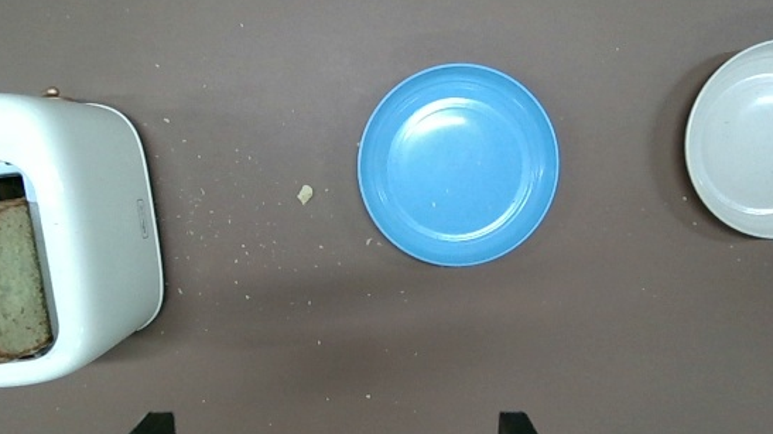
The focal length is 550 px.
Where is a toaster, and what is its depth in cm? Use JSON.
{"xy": [68, 154], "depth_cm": 41.3}
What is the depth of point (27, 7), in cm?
53.8
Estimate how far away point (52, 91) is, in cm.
54.3
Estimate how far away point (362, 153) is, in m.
0.539
